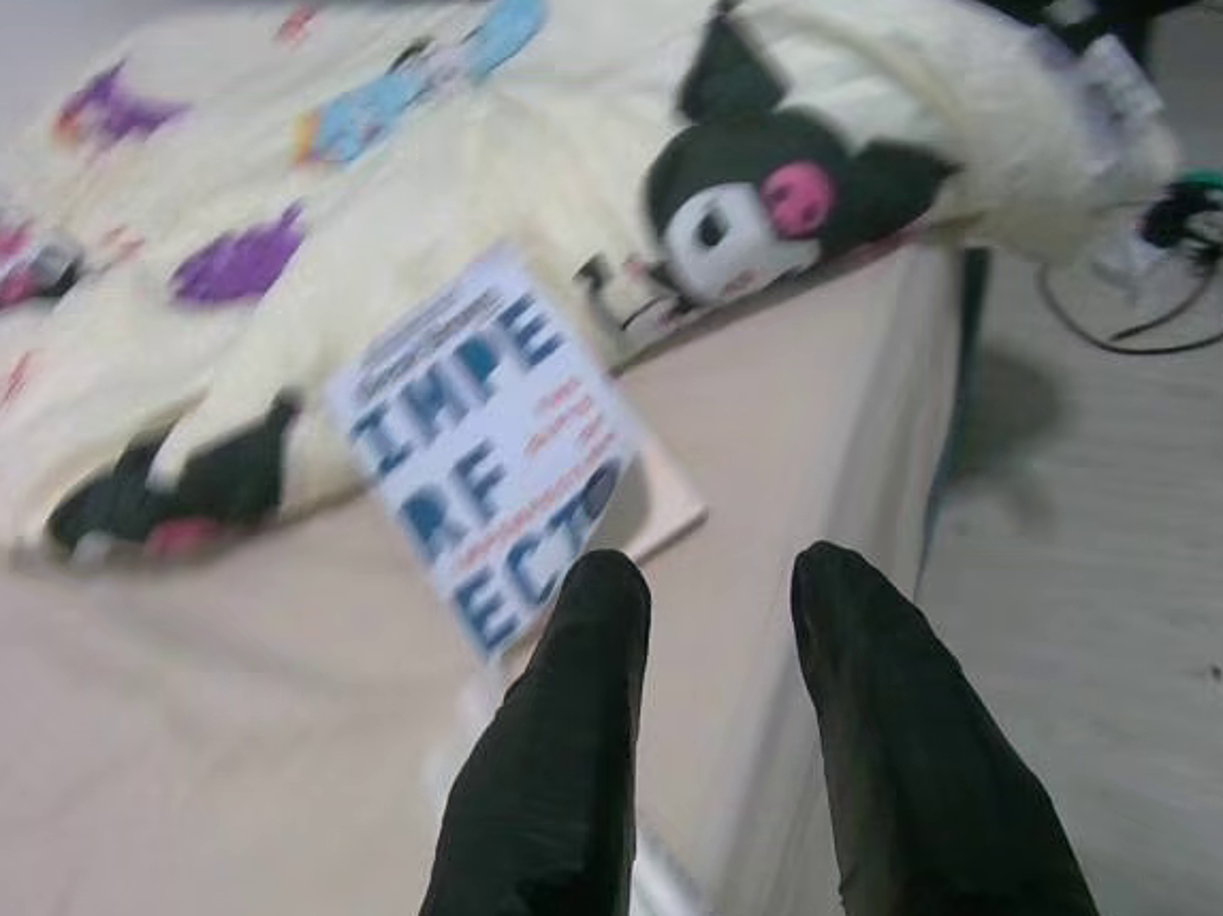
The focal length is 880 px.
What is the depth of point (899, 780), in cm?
6.8
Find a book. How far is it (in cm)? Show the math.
Pixel: (491, 445)
Edge pixels: (397, 521), (605, 376)
Apparent size = sqrt((605 - 397)**2 + (521 - 376)**2) = 254 px
Physical size ~ 14.5 cm
Distance from the camera = focal length * physical size / apparent size = 880 * 14.5 / 254 = 50.2 cm
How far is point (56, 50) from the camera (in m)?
0.891
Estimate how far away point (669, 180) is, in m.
0.512
